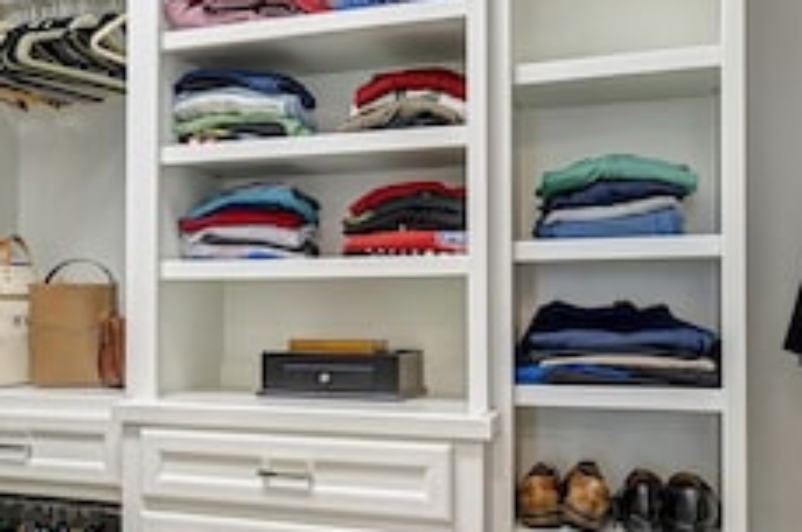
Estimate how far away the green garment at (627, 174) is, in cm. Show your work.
Endpoints: (540, 178), (698, 177)
Real span ≈ 27.7 cm
Span in the image = sqrt((698 - 540)^2 + (178 - 177)^2) = 158 px
Focal length ≈ 940 px
Depth = focal length * real span / span in the image = 940 * 27.7 / 158 = 164.8 cm
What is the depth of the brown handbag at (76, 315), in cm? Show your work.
Endpoints: (76, 258), (76, 388)
Real span ≈ 29.2 cm
Span in the image = 388 - 258 = 130 px
Depth = focal length * real span / span in the image = 940 * 29.2 / 130 = 211.1 cm
